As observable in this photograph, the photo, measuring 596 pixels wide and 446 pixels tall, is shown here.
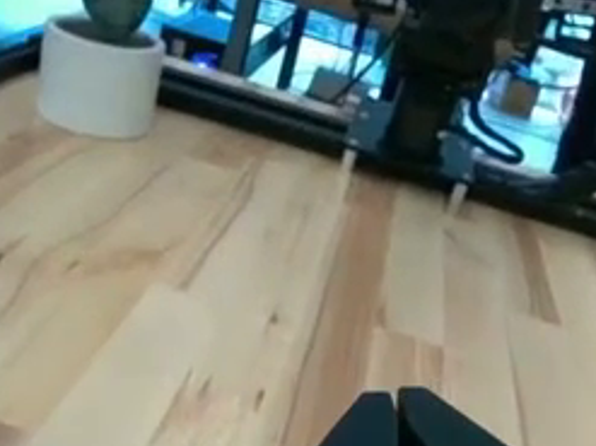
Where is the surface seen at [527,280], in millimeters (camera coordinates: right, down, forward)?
(189, 48, 638)

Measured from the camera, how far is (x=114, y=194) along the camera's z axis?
58.5 centimetres

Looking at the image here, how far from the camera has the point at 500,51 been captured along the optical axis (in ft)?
1.933

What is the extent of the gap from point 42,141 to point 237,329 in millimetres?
286

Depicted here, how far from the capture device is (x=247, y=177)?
27.39 inches

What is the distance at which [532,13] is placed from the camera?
0.593 metres

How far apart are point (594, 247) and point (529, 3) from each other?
0.932 ft

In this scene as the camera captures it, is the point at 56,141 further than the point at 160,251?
Yes

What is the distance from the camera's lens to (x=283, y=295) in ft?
1.669

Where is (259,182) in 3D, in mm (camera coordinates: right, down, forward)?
(-33, -35, 690)

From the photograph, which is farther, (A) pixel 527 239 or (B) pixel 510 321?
(A) pixel 527 239

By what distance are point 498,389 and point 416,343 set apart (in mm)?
59

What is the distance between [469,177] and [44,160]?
0.378 metres

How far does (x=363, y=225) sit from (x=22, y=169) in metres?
0.268

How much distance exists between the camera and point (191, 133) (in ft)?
2.504

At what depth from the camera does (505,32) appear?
590 millimetres

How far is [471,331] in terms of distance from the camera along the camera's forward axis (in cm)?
52.8

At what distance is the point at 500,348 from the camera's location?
1.691 feet

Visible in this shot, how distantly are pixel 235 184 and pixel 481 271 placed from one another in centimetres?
21.7

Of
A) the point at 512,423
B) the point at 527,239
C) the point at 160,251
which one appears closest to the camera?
the point at 512,423

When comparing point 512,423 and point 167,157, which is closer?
point 512,423

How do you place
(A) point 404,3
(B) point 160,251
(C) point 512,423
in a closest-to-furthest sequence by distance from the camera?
1. (C) point 512,423
2. (B) point 160,251
3. (A) point 404,3

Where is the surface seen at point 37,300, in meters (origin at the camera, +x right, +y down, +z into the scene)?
(-0.141, 0.042, 0.424)
